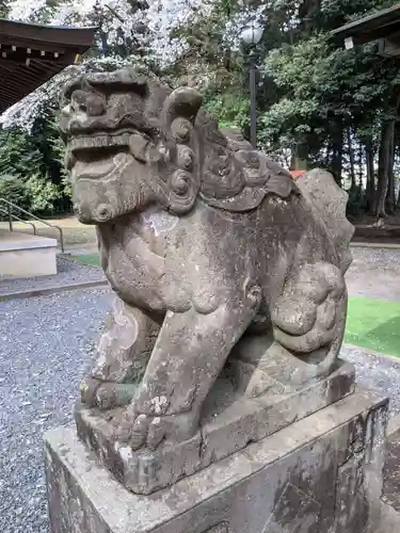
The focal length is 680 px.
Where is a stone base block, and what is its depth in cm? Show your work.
Position in the image: (212, 432)
Endpoints: (104, 462), (353, 387)
Apparent span = √((353 - 104)² + (462 - 387)²) = 260 px
Physical span ≈ 54.5 cm
Depth = focal length · physical span / apparent span = 680 · 54.5 / 260 = 142.5 cm
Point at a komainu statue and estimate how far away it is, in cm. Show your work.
Position in the image: (195, 272)
Endpoints: (170, 90), (214, 454)
Apparent span = √((214 - 170)² + (454 - 90)²) = 367 px
Physical span ≈ 74.4 cm
Depth = focal length · physical span / apparent span = 680 · 74.4 / 367 = 137.9 cm
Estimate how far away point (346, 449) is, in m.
1.595
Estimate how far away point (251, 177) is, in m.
1.446
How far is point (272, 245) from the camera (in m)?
1.472
